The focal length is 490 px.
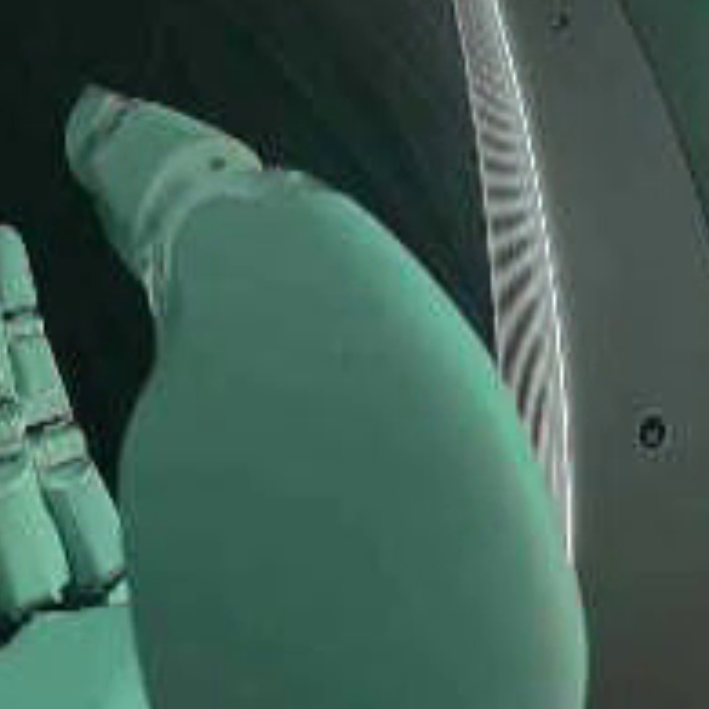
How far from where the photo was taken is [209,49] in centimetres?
86.4

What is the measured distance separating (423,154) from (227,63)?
766 millimetres

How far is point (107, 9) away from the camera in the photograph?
67.8 centimetres

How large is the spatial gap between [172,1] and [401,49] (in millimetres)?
963

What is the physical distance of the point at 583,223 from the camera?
1646 mm

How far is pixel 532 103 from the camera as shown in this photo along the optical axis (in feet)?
6.192

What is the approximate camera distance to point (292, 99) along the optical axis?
1.041 m

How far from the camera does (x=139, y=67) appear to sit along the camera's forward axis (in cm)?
72.1

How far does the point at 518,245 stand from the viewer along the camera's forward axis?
1.750 m

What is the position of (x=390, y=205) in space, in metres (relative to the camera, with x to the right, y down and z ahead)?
(0.103, -0.303, 1.284)

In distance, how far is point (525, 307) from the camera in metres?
1.673

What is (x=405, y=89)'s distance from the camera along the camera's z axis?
4.987 ft

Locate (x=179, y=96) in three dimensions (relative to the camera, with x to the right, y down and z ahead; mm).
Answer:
(-290, -371, 784)

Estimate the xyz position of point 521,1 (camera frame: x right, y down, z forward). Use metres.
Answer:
(0.838, -1.198, 2.024)
